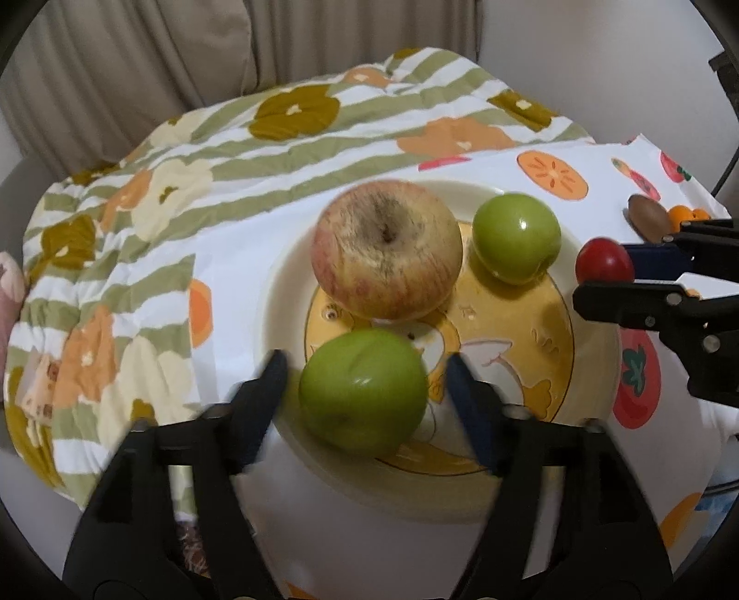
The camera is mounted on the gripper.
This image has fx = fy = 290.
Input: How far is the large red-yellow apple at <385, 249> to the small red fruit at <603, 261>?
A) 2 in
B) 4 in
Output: B
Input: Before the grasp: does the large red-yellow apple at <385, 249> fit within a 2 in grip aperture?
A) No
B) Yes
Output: A
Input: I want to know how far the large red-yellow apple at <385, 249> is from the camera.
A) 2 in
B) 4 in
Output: B
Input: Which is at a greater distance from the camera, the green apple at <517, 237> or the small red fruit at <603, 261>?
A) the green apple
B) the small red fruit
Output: A
